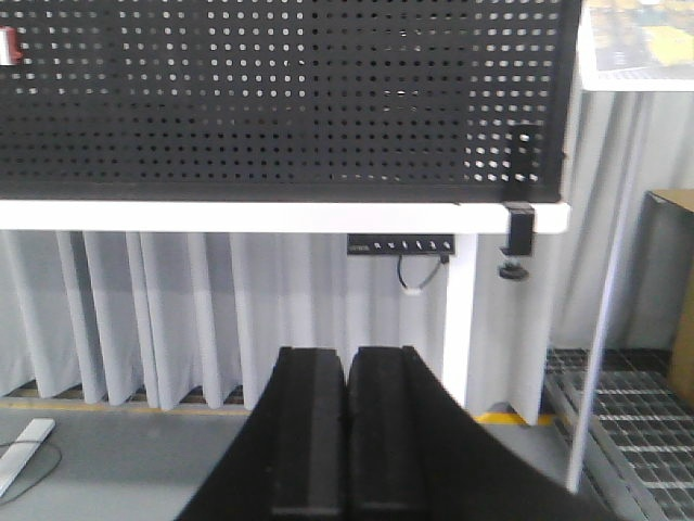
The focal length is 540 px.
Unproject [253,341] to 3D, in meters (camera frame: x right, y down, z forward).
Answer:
(-0.258, 0.270, 1.491)

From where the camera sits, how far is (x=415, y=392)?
97 millimetres

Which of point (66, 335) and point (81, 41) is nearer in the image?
point (81, 41)

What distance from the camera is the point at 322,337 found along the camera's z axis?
1517 millimetres

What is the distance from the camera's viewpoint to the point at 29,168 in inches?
25.48

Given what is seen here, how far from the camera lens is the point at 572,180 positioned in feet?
4.539

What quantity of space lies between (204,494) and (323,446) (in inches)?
0.75

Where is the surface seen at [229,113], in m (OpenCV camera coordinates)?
(-0.134, -0.150, 0.618)

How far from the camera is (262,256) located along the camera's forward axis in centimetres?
142.0

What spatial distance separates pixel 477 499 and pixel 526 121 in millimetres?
608

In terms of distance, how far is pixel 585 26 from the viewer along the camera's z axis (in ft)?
2.484

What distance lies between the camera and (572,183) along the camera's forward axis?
4.566ft

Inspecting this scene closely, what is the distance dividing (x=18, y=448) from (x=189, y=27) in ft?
4.327

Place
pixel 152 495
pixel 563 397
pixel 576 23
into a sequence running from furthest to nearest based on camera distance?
pixel 563 397 > pixel 152 495 > pixel 576 23

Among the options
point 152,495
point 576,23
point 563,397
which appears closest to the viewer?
point 576,23

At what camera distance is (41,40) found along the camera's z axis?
594 mm

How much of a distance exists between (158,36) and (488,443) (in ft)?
2.012

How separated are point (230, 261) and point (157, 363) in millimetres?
358

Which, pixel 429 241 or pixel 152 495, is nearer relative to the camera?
pixel 429 241

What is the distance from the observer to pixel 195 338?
152.4 centimetres

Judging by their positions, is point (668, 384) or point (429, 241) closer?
point (429, 241)

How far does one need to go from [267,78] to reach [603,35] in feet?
1.626

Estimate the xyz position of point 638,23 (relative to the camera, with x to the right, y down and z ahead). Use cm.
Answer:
(42.0, -31.8, 77.9)
